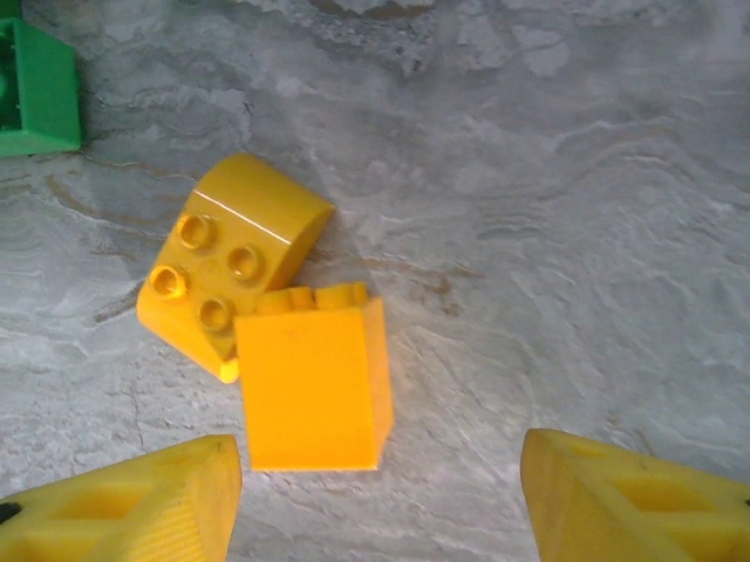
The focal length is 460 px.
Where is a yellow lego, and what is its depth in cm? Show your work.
Pixel: (313, 354)
Edge pixels: (307, 287), (322, 469)
Size in pixels = sqrt((322 - 307)**2 + (469 - 287)**2) = 183 px
True size ~ 4.4 cm
Distance = focal length * true size / size in pixels = 460 * 4.4 / 183 = 11.1 cm
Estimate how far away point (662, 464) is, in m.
0.073
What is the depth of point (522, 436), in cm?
13.1
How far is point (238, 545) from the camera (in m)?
0.148
